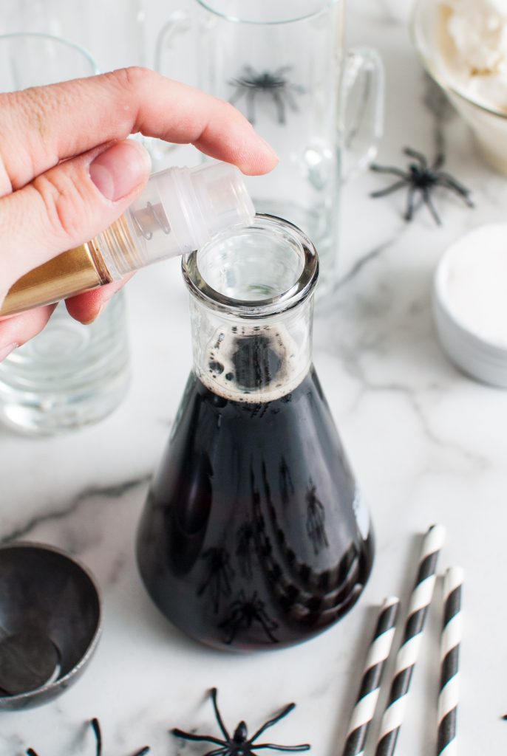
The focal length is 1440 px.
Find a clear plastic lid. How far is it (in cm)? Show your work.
Pixel: (177, 215)
Edge pixels: (103, 256), (242, 181)
Size in pixels = sqrt((242 - 103)**2 + (256 - 181)**2) = 158 px
Real size ~ 4.6 cm
Distance from the camera = focal length * real size / size in pixels = 1440 * 4.6 / 158 = 41.9 cm
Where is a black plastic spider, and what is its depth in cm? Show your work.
Pixel: (421, 183)
Edge pixels: (372, 169), (469, 192)
Size in pixels = sqrt((469 - 372)**2 + (192 - 169)**2) = 100 px
Real size ~ 4.6 cm
Distance from the camera = focal length * real size / size in pixels = 1440 * 4.6 / 100 = 66.2 cm
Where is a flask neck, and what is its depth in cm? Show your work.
Pixel: (253, 311)
Edge pixels: (245, 401), (260, 215)
Size in pixels = sqrt((260 - 245)**2 + (401 - 215)**2) = 187 px
Real size ~ 5.7 cm
Distance from the camera = focal length * real size / size in pixels = 1440 * 5.7 / 187 = 43.9 cm
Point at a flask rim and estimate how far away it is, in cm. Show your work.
Pixel: (256, 304)
Edge pixels: (188, 287), (318, 258)
Size in pixels = sqrt((318 - 188)**2 + (287 - 258)**2) = 133 px
Real size ~ 3.9 cm
Distance from the camera = focal length * real size / size in pixels = 1440 * 3.9 / 133 = 42.2 cm
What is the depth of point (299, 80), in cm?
58.5
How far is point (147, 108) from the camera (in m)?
0.424
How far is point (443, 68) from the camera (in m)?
0.630
